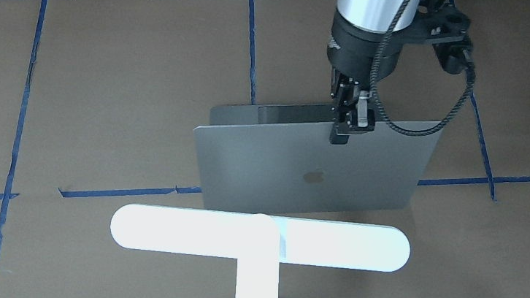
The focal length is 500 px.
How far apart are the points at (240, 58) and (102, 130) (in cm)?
27.4
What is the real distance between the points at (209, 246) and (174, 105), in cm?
46.9
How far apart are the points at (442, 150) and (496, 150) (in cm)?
9.4
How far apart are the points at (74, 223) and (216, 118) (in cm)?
28.3
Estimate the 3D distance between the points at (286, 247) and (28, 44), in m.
0.713
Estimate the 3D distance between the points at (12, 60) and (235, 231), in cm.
67.4
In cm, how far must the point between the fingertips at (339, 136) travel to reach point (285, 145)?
6.9
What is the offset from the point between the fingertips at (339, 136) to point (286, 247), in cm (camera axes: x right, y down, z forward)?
-6.5, 9.9, -16.0
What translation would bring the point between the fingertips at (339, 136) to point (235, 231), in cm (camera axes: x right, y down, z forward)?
-11.3, 8.4, -15.7
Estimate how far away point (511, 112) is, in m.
0.917
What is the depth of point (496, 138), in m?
0.890
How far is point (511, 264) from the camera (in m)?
0.806
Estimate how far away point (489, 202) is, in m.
0.844
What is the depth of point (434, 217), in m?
0.827
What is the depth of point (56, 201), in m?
0.812
